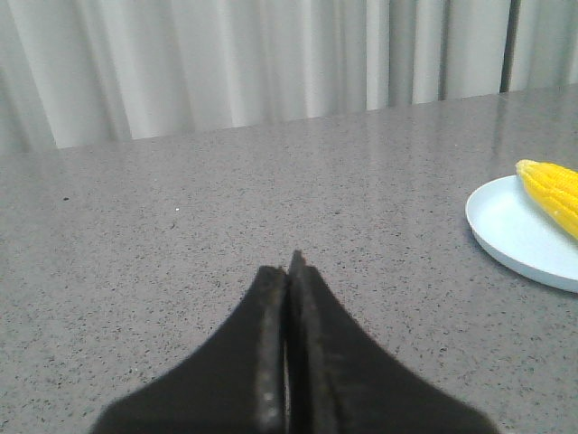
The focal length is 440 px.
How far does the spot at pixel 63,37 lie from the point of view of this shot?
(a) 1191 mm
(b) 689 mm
b
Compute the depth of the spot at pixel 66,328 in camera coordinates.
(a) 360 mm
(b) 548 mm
a
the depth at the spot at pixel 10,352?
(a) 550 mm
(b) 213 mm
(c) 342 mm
c
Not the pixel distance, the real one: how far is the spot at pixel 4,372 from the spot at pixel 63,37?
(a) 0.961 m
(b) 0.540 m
b
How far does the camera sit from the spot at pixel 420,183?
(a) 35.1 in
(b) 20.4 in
b
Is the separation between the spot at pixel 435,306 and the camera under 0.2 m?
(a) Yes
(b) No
b
